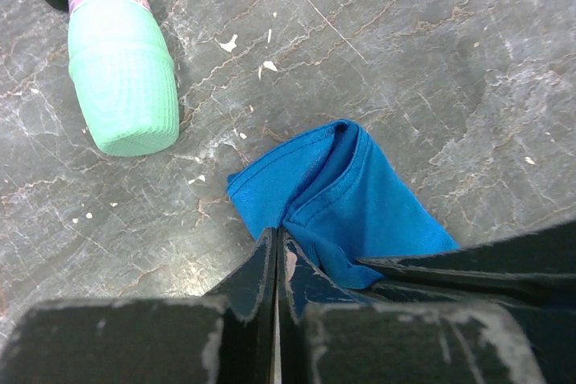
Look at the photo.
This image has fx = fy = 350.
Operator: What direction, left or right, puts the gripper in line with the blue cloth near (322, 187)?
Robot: Right.
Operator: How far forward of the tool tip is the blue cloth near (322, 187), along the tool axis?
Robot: Approx. 25 mm.
